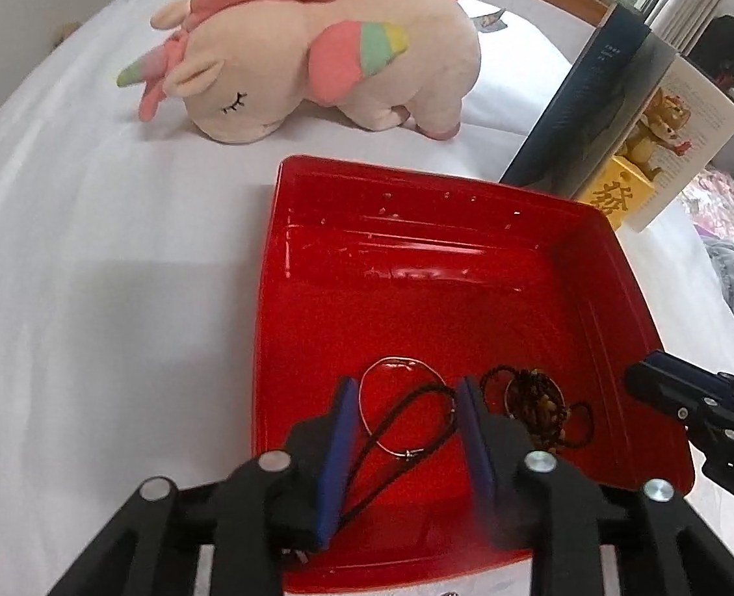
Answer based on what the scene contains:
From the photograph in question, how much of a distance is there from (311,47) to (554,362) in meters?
0.292

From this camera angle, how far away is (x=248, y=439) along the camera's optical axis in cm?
20.3

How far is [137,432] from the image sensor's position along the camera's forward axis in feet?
0.619

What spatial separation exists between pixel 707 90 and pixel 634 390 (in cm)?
33.8

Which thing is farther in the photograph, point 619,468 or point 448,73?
point 448,73

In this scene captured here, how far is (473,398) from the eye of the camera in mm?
104

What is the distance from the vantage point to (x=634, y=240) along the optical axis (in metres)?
0.391

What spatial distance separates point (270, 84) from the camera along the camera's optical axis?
253 mm

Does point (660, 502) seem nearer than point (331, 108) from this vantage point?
Yes

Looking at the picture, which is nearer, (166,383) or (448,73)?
(166,383)

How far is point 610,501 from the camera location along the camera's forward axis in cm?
6.5

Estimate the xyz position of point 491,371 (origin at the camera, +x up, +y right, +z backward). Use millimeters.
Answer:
(-49, 82, -253)

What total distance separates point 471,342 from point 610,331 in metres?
0.111

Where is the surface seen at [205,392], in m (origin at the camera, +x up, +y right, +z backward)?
(-0.053, -0.093, -0.211)

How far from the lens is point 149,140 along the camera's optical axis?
0.300 metres

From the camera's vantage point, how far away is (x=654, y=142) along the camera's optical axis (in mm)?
289

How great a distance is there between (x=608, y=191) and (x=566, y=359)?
0.183 m

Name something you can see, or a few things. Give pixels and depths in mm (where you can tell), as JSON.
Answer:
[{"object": "thin clear bangle", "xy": [368, 384]}, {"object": "red tray", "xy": [600, 266], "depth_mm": 272}, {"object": "brown beaded necklace", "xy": [541, 405]}, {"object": "pink plush unicorn", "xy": [314, 53], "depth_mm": 241}, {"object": "gold charm", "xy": [409, 455], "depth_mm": 216}]
